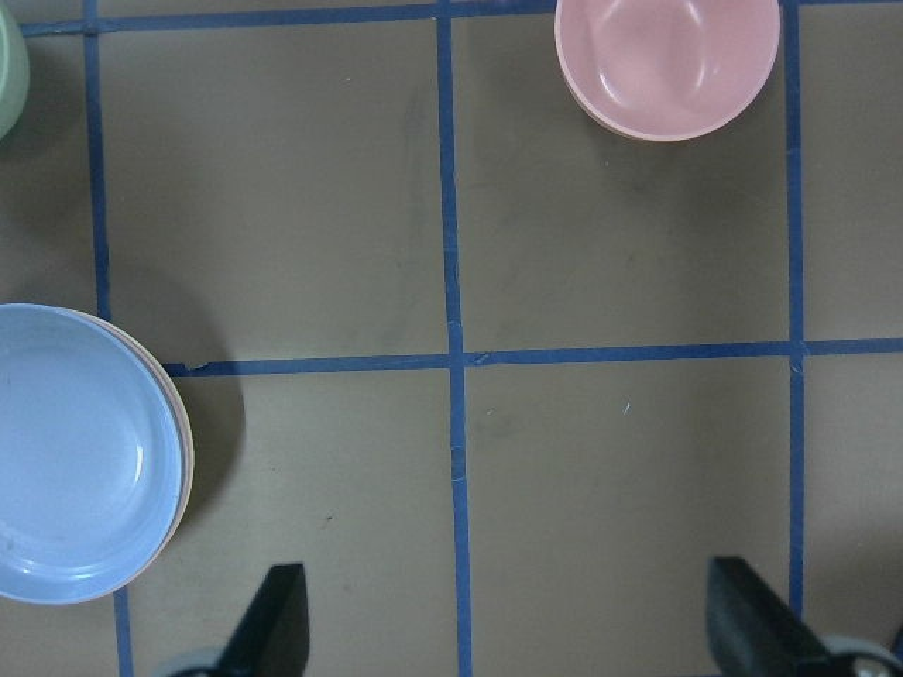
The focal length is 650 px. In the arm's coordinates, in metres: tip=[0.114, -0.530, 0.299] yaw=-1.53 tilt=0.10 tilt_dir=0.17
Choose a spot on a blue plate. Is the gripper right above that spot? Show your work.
Blue plate: pixel (71, 452)
Where the gripper would land: (479, 424)
Gap right in the image ≈ -0.287 m
Gap up in the image ≈ -0.015 m
Image right, in the arm's axes = (cos(yaw), sin(yaw)) = (cos(-1.53), sin(-1.53)) = (0.041, -0.999)
Image up, in the arm's axes = (-sin(yaw), cos(yaw)) = (0.999, 0.041)
Move = gap right * image right + gap up * image up = -0.287 * (0.041, -0.999) + (-0.015) * (0.999, 0.041) = (-0.027, 0.286) m
Goal = tip + move = (0.114, -0.530) + (-0.027, 0.286) = (0.087, -0.244) m
Length of the move = sqrt((-0.027)^2 + 0.286^2) = 0.287 m
Lined up (within 0.02 m)? 0.287 >= 0.02, so no
